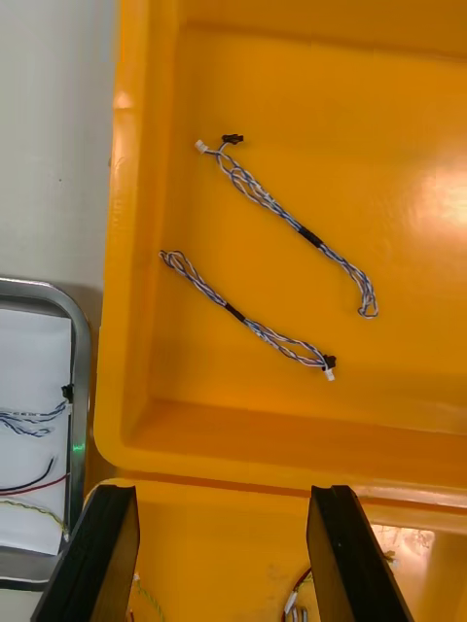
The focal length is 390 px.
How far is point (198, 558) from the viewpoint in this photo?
0.335 m

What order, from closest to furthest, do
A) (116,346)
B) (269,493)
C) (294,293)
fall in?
(116,346) < (269,493) < (294,293)

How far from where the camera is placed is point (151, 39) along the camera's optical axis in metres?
0.202

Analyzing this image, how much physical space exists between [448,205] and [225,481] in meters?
0.246

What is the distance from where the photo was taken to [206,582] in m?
0.340

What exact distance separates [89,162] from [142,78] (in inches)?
3.49

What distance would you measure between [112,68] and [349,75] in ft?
0.523

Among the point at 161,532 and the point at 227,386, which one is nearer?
the point at 227,386

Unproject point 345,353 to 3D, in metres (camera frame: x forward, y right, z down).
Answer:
(0.294, 0.092, 0.033)

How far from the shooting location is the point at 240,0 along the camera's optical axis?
0.781 ft

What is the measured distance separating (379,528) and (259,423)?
0.498ft

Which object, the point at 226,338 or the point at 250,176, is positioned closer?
the point at 250,176

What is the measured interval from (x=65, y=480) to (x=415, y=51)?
0.412m

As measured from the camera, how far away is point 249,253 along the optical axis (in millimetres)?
279

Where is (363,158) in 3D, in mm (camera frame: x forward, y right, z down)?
(264, 96, -105)

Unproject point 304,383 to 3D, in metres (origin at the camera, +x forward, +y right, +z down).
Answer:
(0.300, 0.061, 0.057)

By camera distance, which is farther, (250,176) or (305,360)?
(305,360)

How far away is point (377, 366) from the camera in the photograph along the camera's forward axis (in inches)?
11.65

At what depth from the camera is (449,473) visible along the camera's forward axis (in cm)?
26.0

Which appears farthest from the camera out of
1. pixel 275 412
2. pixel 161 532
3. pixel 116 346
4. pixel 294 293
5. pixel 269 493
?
pixel 161 532

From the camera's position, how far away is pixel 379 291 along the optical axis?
28.3cm

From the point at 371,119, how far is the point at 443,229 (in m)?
0.094

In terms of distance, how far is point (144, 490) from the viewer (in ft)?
0.815
